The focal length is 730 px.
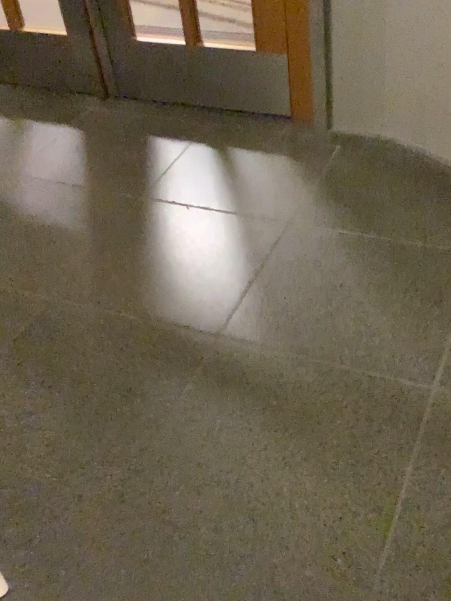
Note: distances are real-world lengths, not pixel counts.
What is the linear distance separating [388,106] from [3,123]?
1.99 m

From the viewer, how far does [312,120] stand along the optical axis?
3.29 m

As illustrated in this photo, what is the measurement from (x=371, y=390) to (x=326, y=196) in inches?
41.6

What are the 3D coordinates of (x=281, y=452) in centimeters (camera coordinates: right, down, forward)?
(16, 43, 208)

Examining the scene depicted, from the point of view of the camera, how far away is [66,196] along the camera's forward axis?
3231 mm

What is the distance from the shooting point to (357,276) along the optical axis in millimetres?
2603

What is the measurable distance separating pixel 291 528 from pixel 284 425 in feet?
1.12

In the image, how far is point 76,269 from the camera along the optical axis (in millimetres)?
2835

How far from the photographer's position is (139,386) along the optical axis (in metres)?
2.34

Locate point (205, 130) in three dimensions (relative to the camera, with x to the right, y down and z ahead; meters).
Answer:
(-0.10, -0.82, 3.53)

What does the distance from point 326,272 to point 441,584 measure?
1.20 m

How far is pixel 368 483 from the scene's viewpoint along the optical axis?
77.2 inches

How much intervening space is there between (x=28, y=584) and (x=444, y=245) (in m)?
1.78

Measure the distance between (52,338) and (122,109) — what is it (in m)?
1.68

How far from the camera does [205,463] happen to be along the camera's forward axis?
2.08m

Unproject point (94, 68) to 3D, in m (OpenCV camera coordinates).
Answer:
(-0.68, -1.21, 3.83)

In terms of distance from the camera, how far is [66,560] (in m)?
1.91

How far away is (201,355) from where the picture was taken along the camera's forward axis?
2405 mm
